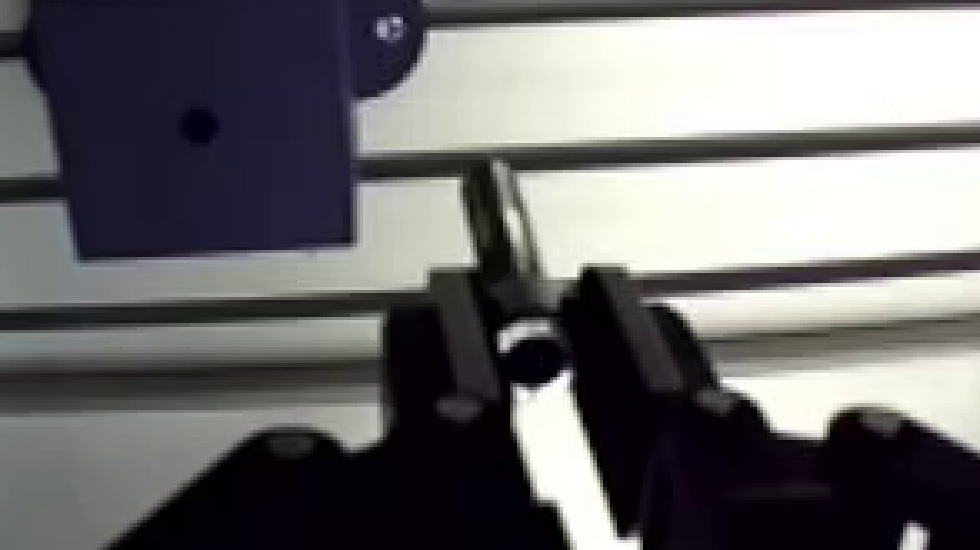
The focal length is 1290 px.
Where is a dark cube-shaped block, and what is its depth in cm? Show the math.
Position in the image: (191, 55)
Opposite edges: (49, 96), (347, 70)
Span in the image = √((347 - 49)² + (96 - 70)²) = 299 px
True span ≈ 7.4 cm
Depth = focal length · true span / span in the image = 1290 · 7.4 / 299 = 31.9 cm
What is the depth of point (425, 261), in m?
0.416
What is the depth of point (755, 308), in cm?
42.3
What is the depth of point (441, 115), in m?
0.391
